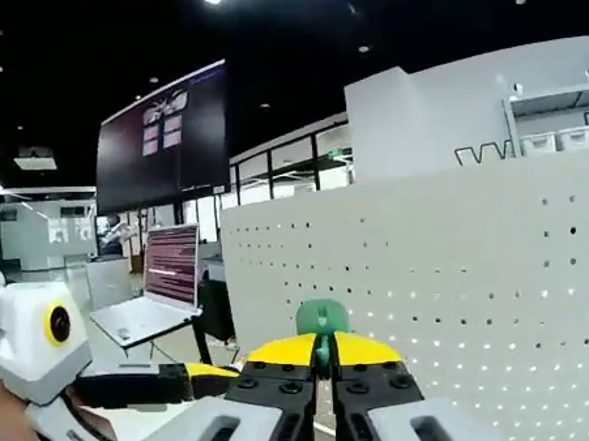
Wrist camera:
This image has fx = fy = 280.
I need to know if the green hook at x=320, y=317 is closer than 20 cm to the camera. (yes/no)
Yes.
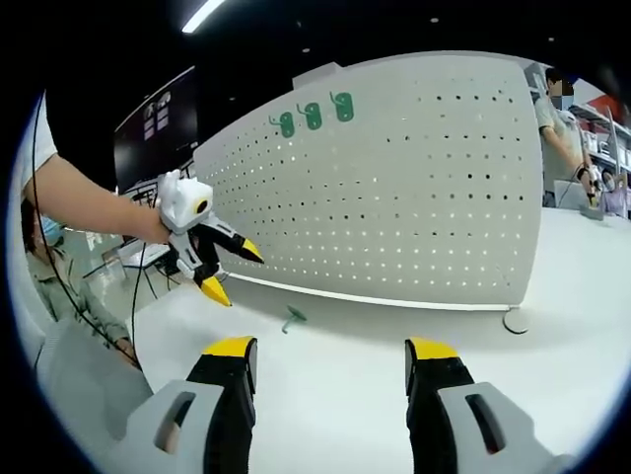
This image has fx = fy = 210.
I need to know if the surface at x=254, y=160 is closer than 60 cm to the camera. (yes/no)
Yes.
